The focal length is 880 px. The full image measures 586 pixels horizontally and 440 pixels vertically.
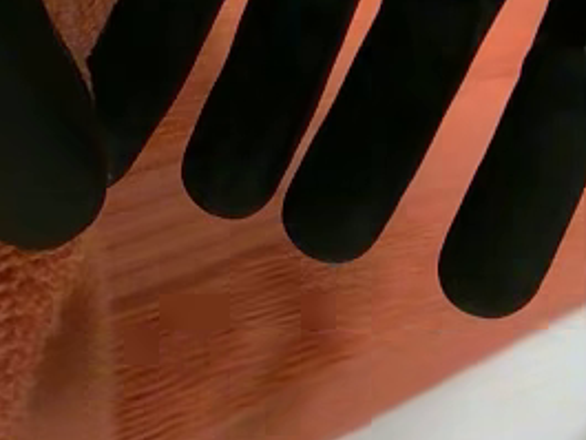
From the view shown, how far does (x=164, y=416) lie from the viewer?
191mm

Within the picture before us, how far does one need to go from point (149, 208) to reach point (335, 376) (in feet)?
0.205

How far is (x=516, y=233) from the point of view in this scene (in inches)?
4.72

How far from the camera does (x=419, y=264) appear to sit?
0.246 metres

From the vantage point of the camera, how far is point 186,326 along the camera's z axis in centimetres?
20.1

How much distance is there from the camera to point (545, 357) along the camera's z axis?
26.1 cm

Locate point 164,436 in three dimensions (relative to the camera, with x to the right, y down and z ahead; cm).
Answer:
(-2.8, 4.8, 18.9)

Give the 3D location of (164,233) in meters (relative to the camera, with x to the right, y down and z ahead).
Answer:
(-0.031, 0.003, 0.206)

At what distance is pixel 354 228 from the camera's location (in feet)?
0.433

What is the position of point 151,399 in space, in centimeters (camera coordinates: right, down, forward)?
(-3.2, 4.0, 19.1)

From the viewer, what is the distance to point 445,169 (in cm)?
26.6

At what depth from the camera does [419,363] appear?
23.4 centimetres

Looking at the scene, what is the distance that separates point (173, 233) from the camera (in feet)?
0.680
